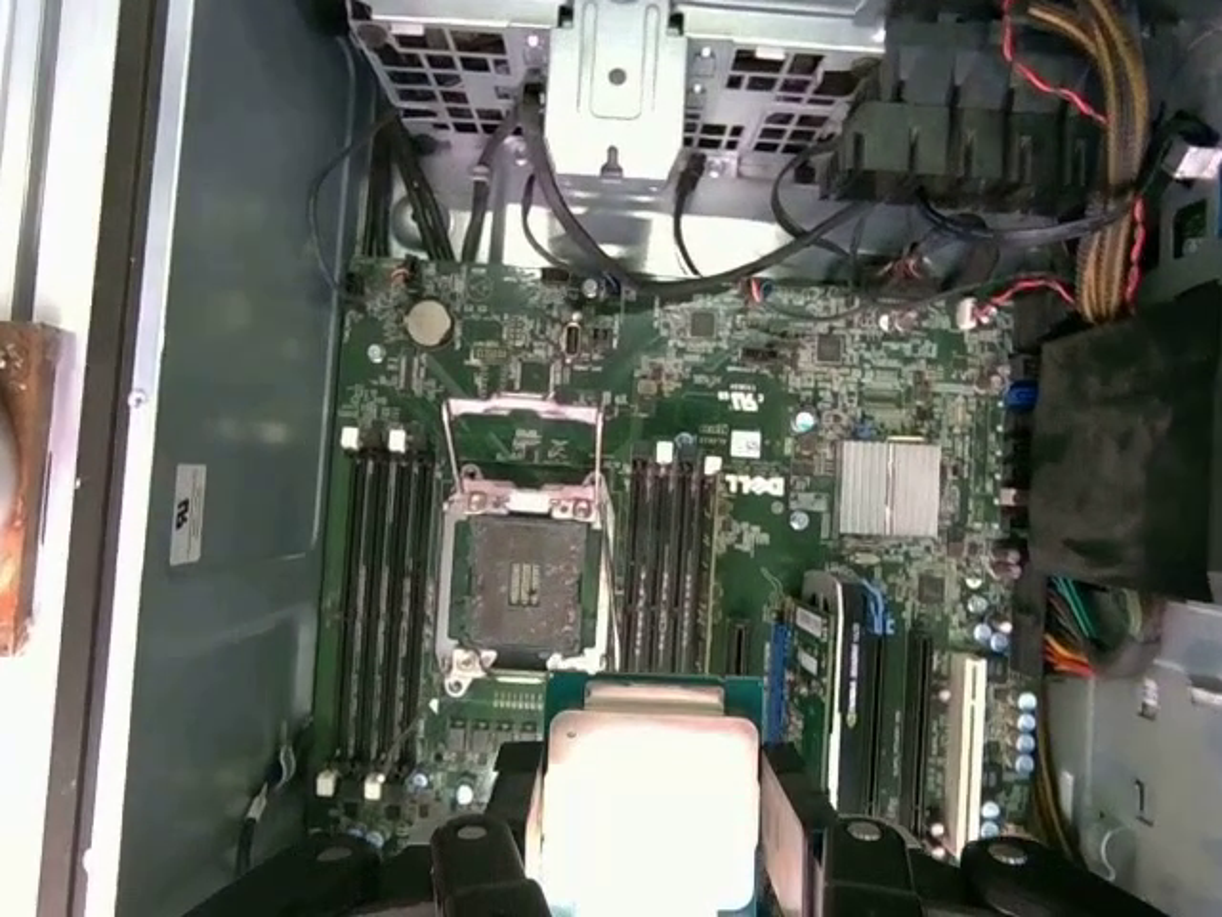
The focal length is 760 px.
will need to grip the heatsink, how wide is it
[A] 1.2 centimeters
[B] 0.6 centimeters
[C] 4.6 centimeters
[D] 2.3 centimeters
Answer: C
which one closer to camera, the cpu or the heatsink?
[A] the heatsink
[B] the cpu
Answer: B
In this picture, how far from the camera is the black square socket?
[A] 7.7 centimeters
[B] 33.5 centimeters
[C] 16.1 centimeters
[D] 3.7 centimeters
Answer: B
